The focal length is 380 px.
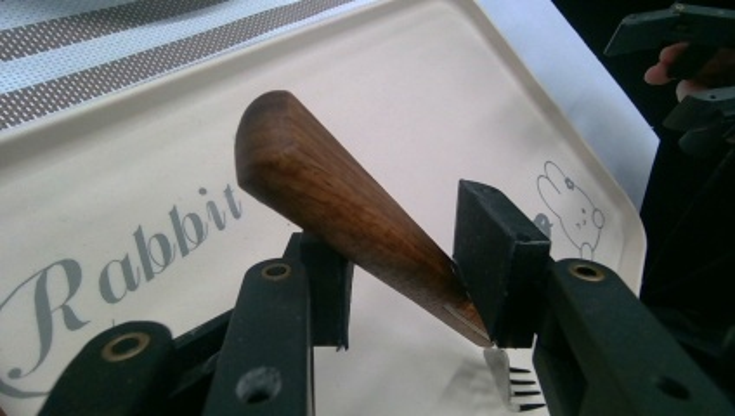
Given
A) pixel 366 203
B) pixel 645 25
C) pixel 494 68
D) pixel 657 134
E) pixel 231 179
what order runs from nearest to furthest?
pixel 366 203
pixel 231 179
pixel 645 25
pixel 494 68
pixel 657 134

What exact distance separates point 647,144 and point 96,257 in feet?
1.698

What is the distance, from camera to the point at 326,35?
20.8 centimetres

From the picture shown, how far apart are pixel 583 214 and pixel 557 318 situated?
0.257 meters

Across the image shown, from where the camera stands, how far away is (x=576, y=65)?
40.4 cm

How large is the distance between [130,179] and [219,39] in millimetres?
85

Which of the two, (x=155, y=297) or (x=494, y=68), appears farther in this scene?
(x=494, y=68)

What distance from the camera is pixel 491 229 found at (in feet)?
0.279

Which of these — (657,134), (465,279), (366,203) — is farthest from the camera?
(657,134)

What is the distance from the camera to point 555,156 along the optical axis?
30.2cm

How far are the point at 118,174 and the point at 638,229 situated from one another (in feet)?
1.184

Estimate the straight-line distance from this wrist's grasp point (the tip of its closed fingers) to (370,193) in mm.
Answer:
33

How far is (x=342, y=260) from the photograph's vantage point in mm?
84

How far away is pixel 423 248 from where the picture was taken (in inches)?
3.66

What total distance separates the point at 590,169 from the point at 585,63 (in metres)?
0.172

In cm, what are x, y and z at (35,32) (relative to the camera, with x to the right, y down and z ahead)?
(-12.2, -6.5, 13.7)

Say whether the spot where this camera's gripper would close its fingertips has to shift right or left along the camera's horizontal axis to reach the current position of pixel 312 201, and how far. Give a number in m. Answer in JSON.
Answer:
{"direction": "left", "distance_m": 0.020}

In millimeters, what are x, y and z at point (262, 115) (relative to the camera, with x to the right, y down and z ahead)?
(-18, -16, 66)

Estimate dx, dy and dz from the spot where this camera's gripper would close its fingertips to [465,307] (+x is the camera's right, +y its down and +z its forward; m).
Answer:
(0.019, 0.027, -0.001)

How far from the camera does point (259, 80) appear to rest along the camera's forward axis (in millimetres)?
177

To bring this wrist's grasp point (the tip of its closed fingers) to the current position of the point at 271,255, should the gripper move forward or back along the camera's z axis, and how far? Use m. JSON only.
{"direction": "forward", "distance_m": 0.038}

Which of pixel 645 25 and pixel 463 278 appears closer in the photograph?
pixel 463 278

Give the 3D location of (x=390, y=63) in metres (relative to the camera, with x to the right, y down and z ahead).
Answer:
(0.015, -0.091, 0.235)

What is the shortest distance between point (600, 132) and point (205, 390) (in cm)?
41.7

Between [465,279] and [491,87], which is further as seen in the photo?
[491,87]

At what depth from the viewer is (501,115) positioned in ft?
0.928

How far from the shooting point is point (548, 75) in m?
0.360
